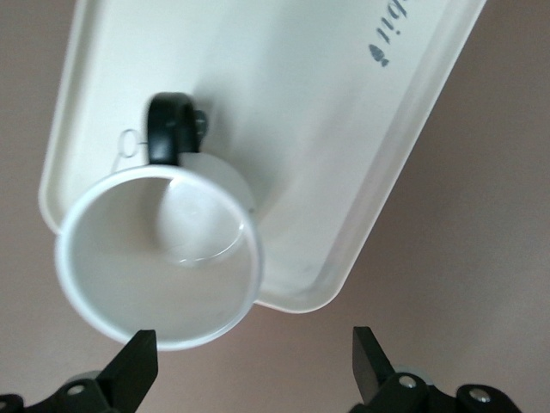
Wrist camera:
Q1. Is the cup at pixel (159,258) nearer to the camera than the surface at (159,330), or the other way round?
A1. The surface at (159,330) is in front.

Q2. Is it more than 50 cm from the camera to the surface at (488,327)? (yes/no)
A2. no

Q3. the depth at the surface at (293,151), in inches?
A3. About 9.1 in.

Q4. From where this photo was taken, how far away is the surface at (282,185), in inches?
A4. The surface at (282,185) sits about 9.3 in away.

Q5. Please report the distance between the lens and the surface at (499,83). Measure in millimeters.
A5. The depth is 227 mm.

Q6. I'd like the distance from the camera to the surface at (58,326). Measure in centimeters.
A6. Looks like 26.3 cm.

